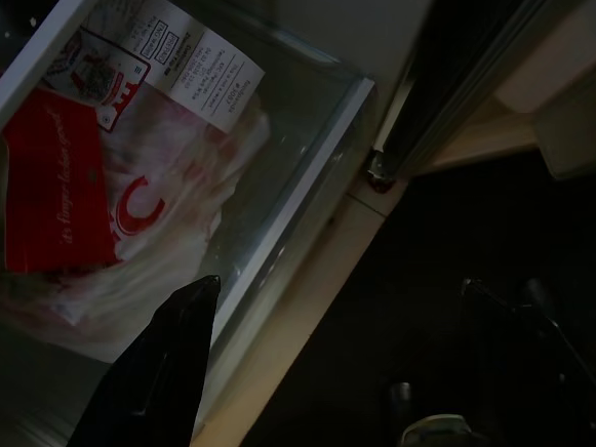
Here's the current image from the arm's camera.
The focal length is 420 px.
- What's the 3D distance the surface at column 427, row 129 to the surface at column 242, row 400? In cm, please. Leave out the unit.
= 45.7
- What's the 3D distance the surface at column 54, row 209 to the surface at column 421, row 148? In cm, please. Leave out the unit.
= 29.1
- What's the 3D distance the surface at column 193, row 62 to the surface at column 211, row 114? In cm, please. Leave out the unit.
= 2.6
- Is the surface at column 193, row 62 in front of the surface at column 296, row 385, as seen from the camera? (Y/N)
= Y
